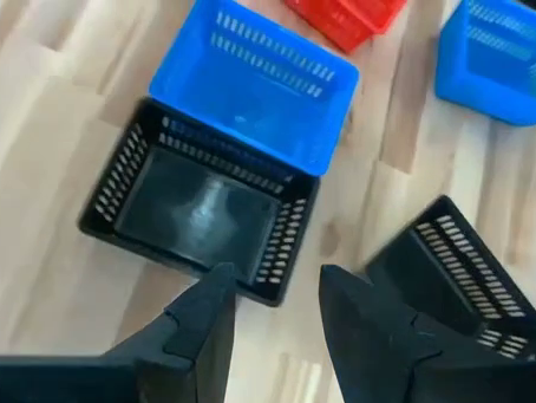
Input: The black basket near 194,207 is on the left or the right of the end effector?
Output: The black basket near 194,207? left.
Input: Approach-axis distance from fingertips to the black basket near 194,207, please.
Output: 22 cm in the pointing direction.
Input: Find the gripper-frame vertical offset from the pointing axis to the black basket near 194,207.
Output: Move 5 cm down.
